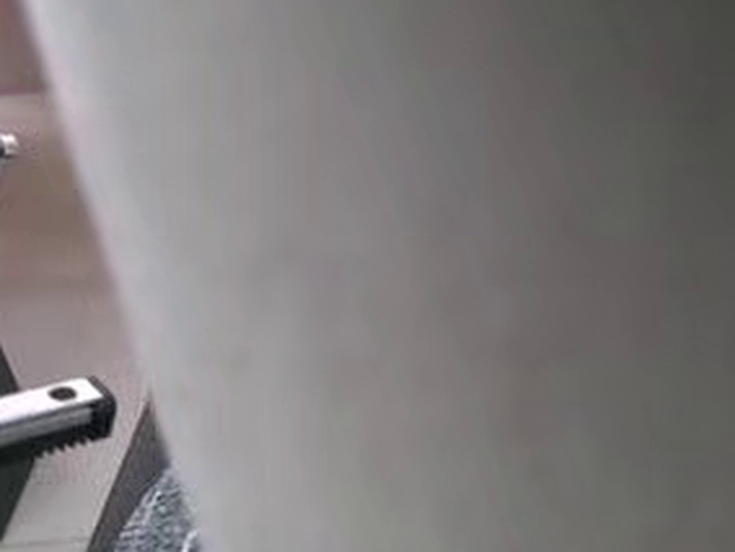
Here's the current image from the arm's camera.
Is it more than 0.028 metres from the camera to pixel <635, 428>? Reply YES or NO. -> YES
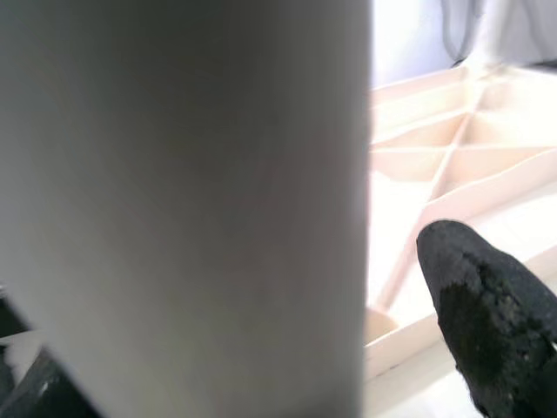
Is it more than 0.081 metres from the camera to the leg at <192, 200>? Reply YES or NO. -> NO
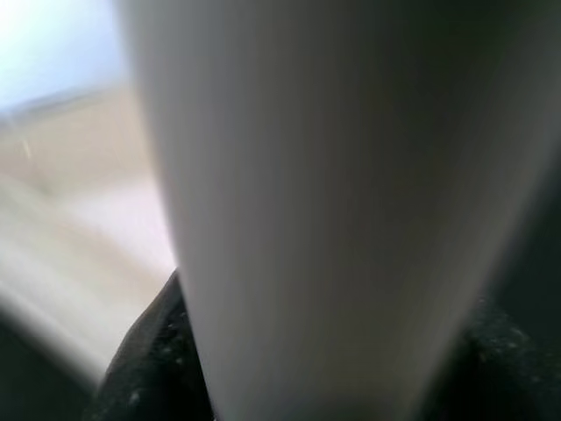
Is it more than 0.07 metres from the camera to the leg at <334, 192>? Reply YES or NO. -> NO
